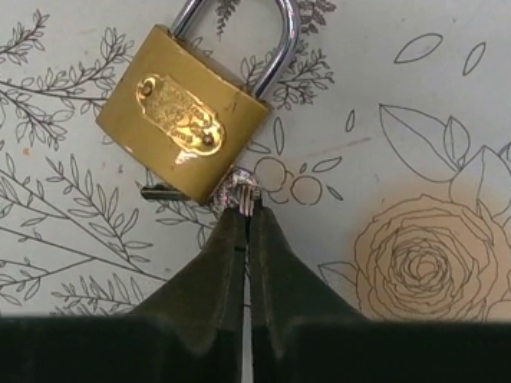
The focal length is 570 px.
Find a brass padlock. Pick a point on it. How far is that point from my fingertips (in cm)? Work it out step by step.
Where the fingertips would meet: at (249, 221), depth ≈ 14.9 cm
Brass padlock: at (178, 114), depth ≈ 14.1 cm
Ahead = object depth - fingertip depth = 14.1 - 14.9 = -0.8 cm
Right of the fingertips ≈ -1.8 cm
Down from the fingertips ≈ -2.8 cm
Total distance = sqrt(ahead^2 + right^2 + down^2) = sqrt((-0.8)^2 + (-1.8)^2 + (-2.8)^2) = 3.4 cm
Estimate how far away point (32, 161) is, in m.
0.165
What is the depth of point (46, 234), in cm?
16.8
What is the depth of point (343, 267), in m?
0.152
